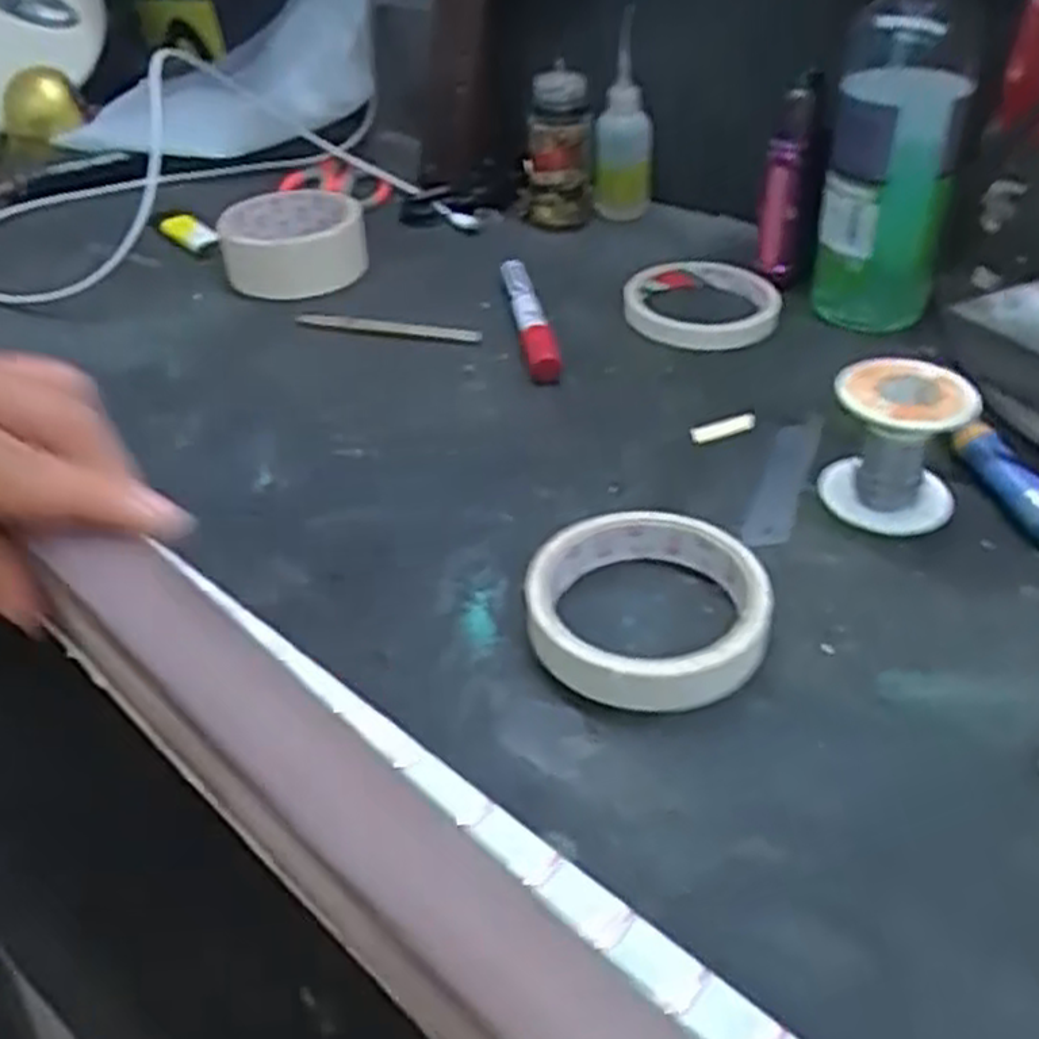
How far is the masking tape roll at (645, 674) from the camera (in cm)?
38.0
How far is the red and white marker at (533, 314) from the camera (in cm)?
57.2
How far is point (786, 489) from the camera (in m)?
0.456
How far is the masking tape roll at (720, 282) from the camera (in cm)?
59.0
